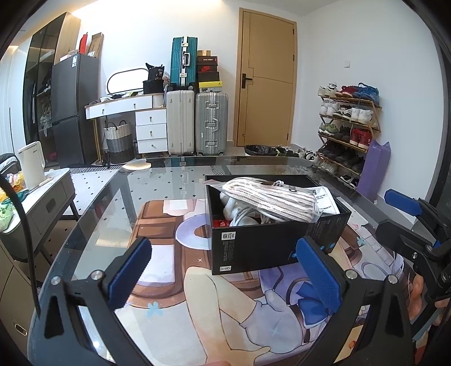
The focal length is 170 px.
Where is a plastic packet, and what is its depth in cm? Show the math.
Pixel: (284, 201)
Endpoints: (259, 211), (266, 180)
Apparent size = √((266 − 259)² + (211 − 180)²) = 32 px
Real size ≈ 3.1 cm
Distance = focal length × real size ÷ apparent size = 170 × 3.1 ÷ 32 = 16.5 cm
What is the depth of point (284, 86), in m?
2.12
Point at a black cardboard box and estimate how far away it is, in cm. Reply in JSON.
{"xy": [256, 247], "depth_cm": 16.7}
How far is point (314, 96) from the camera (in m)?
1.85
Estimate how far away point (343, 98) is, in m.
1.15
